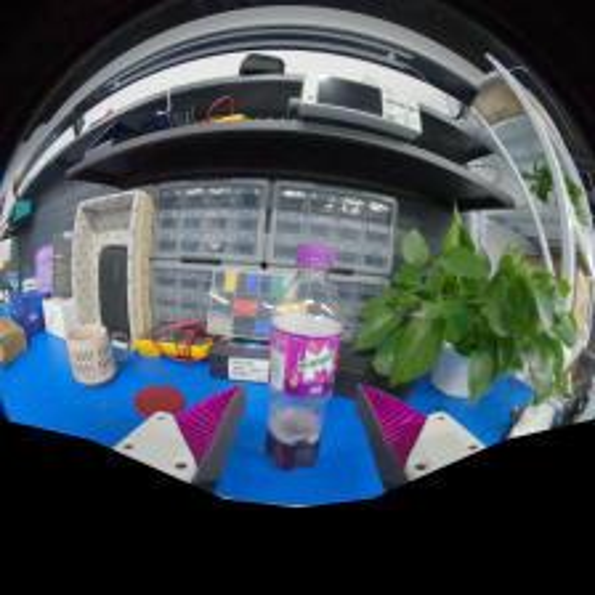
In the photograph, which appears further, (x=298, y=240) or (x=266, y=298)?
(x=298, y=240)

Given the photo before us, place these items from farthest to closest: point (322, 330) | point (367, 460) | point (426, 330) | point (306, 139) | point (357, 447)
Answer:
point (306, 139) → point (426, 330) → point (357, 447) → point (367, 460) → point (322, 330)

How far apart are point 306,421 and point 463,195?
61.5cm

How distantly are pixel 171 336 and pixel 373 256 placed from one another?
463mm

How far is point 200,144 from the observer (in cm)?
35.2

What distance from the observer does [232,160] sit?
46.9cm

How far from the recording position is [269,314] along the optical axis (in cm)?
44.1

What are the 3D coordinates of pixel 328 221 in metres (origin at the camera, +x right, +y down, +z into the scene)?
(0.062, -0.156, 0.466)

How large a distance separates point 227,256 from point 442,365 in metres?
0.492

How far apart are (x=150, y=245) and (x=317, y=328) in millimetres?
470

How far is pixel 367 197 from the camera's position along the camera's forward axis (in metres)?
0.455

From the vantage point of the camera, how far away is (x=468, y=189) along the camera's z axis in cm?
38.4

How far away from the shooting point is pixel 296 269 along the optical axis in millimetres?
486

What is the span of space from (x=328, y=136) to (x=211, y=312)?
15.17 inches

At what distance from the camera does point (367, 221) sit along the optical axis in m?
0.468

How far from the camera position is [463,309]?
23.8 centimetres

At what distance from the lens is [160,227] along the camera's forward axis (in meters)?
0.451

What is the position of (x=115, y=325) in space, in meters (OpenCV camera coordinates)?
(-0.413, 0.065, 0.398)

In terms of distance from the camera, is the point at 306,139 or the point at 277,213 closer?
the point at 306,139

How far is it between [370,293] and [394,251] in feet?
0.709

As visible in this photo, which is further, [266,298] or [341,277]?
[341,277]

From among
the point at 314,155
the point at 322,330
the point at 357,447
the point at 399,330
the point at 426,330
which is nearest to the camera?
the point at 322,330

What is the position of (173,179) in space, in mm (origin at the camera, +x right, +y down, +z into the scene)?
(-381, -360, 570)
